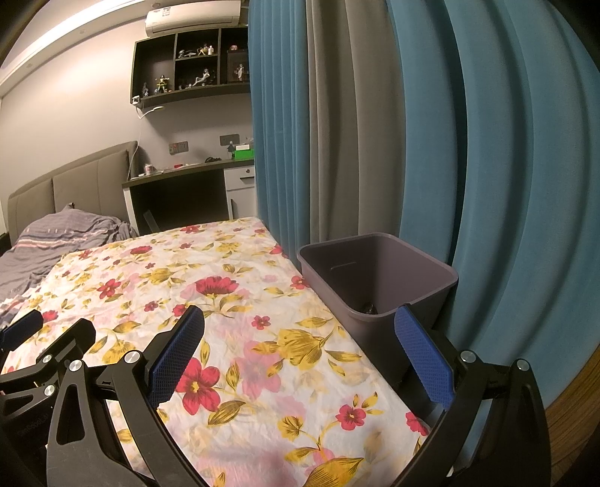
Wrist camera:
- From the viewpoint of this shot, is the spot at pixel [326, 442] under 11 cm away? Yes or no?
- no
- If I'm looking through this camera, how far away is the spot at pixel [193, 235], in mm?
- ~650 mm
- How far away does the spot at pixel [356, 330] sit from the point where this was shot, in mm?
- ~282 mm
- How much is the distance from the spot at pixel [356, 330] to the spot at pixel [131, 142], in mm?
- ~2068 mm
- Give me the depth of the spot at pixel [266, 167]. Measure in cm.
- ~117.3 cm
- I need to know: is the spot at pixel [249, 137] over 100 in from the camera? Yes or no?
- no
